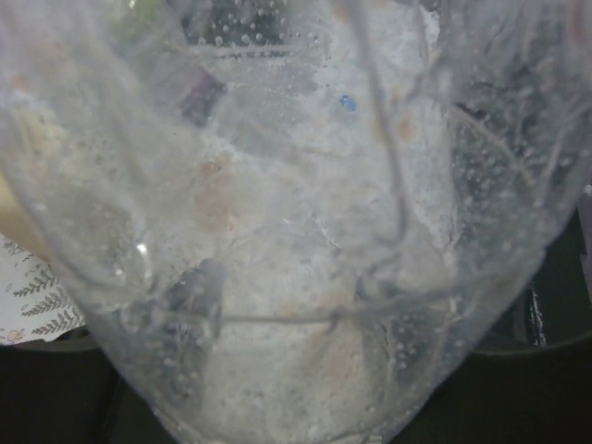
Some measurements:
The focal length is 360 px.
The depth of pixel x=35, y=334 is 27.9 centimetres.
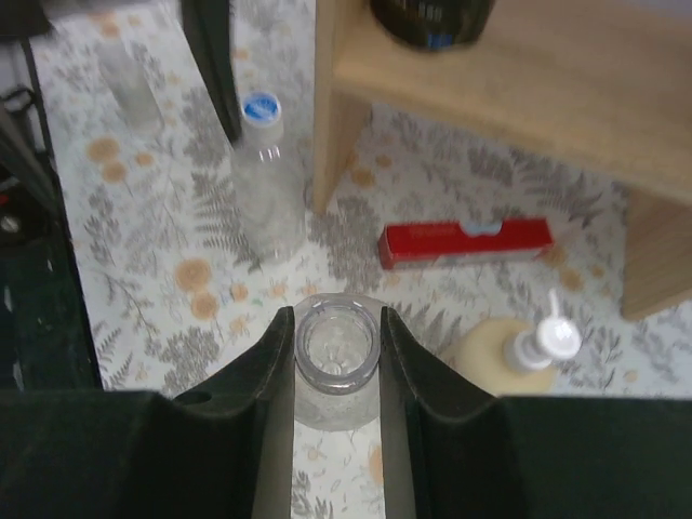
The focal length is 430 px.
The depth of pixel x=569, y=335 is 27.8 centimetres.
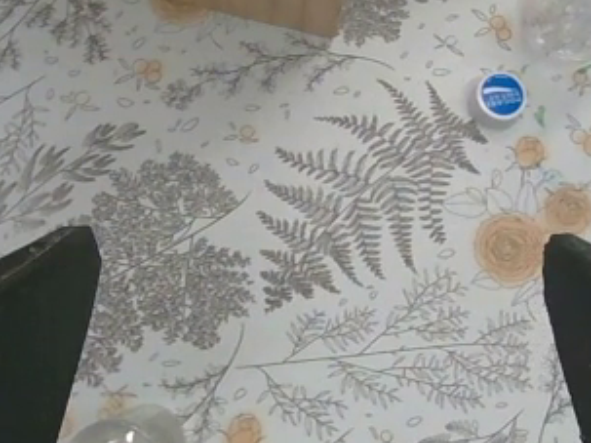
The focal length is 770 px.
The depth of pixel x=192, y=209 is 42.1 centimetres.
